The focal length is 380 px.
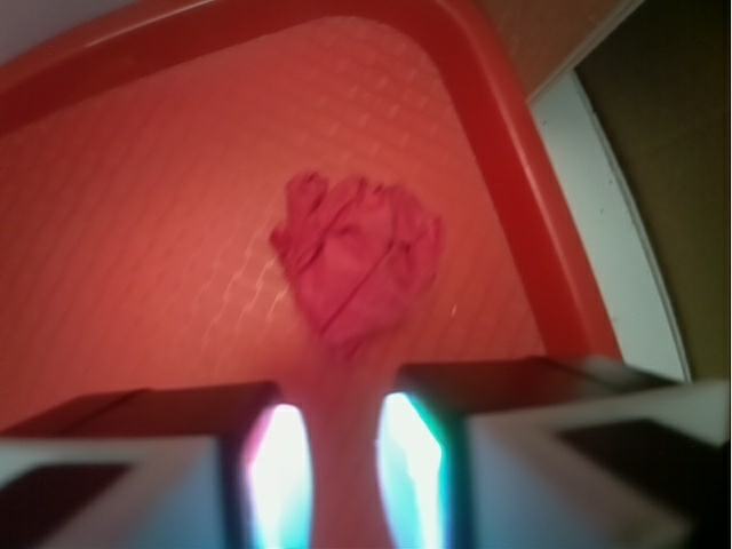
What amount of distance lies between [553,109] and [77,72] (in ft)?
0.611

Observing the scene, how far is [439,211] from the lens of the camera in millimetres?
137

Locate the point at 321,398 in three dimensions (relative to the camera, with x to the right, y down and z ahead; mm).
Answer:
(-9, 41, 130)

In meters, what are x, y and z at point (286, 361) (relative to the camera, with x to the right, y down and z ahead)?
(-0.021, 0.028, 0.130)

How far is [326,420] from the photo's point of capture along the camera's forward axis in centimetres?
13.0

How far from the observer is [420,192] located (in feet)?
0.451

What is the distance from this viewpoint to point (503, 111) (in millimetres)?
124

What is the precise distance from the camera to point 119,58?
13.0 centimetres

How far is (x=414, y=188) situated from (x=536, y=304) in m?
0.061

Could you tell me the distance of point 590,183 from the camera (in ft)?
0.490

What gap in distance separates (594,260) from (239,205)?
0.139m

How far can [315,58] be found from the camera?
139mm

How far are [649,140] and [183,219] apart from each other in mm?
175

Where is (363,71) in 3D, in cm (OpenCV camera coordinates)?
(0.6, -7.9, 14.0)

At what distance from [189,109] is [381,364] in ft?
0.380

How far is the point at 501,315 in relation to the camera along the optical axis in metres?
0.135

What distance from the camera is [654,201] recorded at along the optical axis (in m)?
0.141

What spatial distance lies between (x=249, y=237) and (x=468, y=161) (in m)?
0.085
